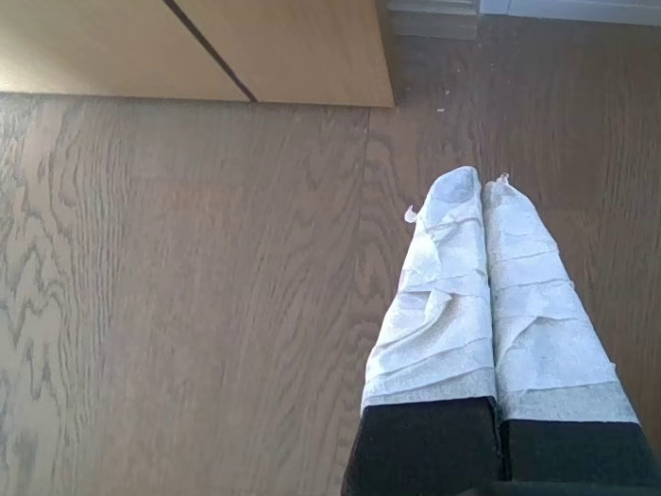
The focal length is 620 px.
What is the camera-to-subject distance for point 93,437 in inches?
27.90

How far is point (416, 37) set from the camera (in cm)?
70.2

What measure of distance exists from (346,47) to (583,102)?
0.30 meters

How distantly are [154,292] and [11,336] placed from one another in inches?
6.52

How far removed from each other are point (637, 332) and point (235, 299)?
0.44 meters

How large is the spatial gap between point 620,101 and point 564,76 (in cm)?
7.1

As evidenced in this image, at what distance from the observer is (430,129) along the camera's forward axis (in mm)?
688

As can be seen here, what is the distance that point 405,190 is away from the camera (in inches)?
26.99

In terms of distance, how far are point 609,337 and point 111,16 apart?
0.57m

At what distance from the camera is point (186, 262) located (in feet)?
2.33

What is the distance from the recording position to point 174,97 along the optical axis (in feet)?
2.31

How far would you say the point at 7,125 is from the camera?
2.472 ft

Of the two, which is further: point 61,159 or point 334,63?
point 61,159

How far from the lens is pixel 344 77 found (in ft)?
1.99

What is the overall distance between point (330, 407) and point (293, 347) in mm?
76

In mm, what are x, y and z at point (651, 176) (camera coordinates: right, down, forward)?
(359, -80, 645)

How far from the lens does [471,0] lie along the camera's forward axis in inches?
25.02

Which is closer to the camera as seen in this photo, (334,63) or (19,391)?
(334,63)

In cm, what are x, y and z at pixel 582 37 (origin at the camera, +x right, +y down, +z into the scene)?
(29.1, -24.4, 67.1)

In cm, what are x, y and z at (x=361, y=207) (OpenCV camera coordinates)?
(3.6, -4.6, 69.1)
